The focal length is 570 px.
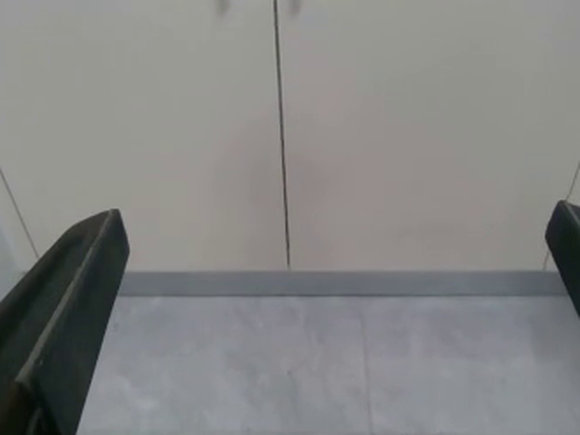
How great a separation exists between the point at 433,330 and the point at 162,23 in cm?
64.2

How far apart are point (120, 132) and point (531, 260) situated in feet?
2.152

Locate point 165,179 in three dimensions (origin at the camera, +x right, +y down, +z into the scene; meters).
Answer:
(-0.178, -0.052, 0.813)

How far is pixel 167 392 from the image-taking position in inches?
34.17

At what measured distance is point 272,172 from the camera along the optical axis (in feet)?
2.650

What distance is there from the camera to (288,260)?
91.2 cm

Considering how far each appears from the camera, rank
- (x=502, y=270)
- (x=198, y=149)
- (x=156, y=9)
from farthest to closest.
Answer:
(x=502, y=270) → (x=198, y=149) → (x=156, y=9)

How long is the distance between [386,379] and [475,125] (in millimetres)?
408

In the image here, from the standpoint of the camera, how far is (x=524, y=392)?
0.850 m

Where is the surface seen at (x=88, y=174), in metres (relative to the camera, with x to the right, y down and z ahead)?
(-0.285, -0.059, 0.805)

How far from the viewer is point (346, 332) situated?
0.964m

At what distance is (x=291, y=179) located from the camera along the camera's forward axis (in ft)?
2.672

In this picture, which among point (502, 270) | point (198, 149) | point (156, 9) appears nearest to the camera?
point (156, 9)

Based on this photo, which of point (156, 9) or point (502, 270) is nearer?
point (156, 9)

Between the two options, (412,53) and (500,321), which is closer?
(412,53)

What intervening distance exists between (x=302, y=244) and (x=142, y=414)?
353 mm

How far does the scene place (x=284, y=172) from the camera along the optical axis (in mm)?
808

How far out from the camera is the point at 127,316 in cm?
100.0

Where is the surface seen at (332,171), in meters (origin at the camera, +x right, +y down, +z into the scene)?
(0.058, -0.064, 0.805)

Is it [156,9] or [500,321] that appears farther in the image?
[500,321]

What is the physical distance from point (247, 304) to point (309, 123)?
0.401 m

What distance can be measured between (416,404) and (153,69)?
1.975ft

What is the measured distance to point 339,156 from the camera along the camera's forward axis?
0.790m
